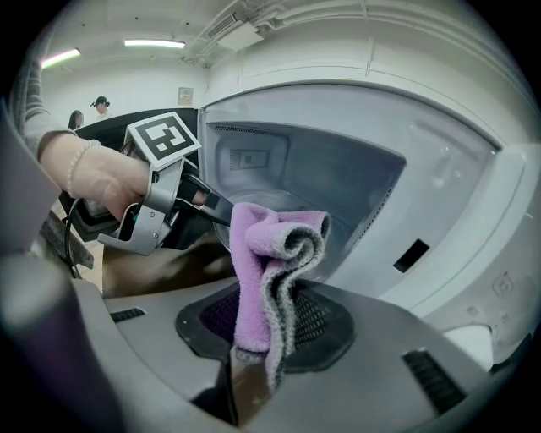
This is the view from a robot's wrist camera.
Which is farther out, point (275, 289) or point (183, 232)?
point (183, 232)

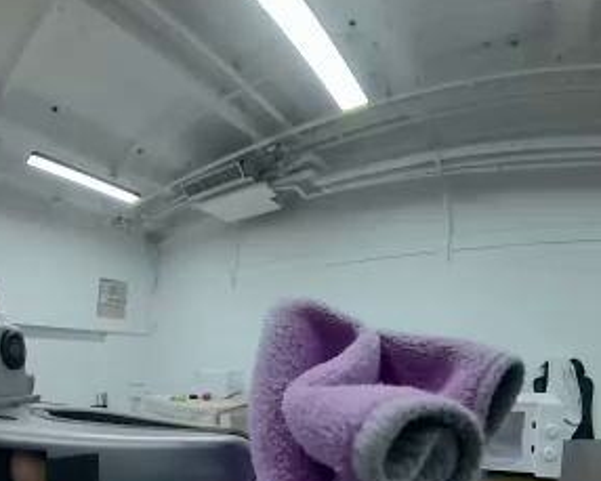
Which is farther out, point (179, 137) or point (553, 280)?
point (179, 137)

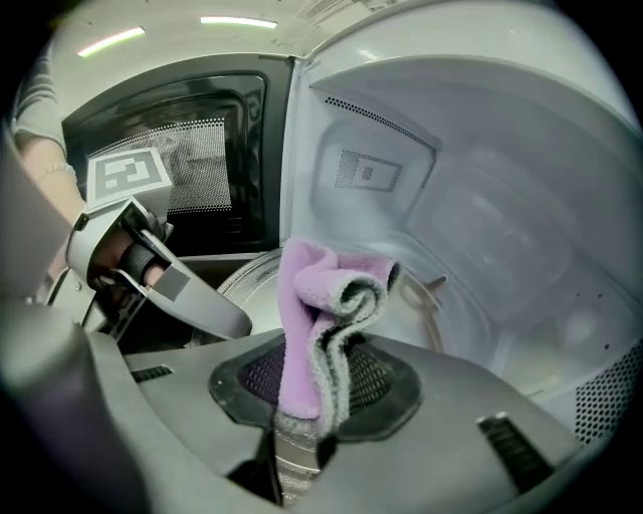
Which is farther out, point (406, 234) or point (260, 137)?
point (406, 234)

